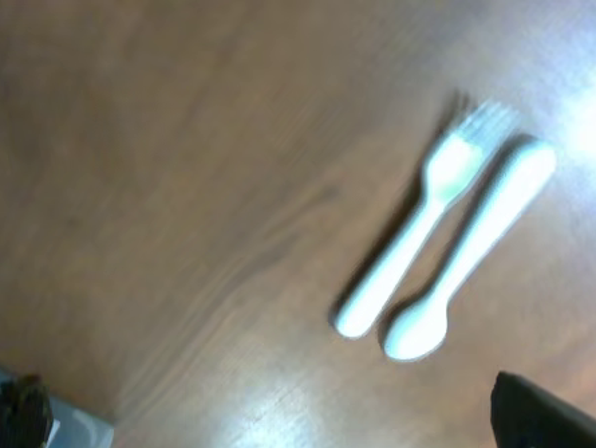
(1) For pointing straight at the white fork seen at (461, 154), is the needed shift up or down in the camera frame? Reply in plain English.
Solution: Direction: up.
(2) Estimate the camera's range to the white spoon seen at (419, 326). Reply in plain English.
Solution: I'd estimate 27.5cm.
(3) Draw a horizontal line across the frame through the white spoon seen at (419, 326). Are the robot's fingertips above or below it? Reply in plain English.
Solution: In the frame, the robot's fingertips are below the white spoon seen at (419, 326).
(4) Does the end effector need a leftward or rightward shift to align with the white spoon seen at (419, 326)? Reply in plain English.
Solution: Right!
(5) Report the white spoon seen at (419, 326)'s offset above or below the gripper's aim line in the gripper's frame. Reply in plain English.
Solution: You'd move 9.3cm down.
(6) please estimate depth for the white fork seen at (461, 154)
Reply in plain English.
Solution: About 22.5cm.
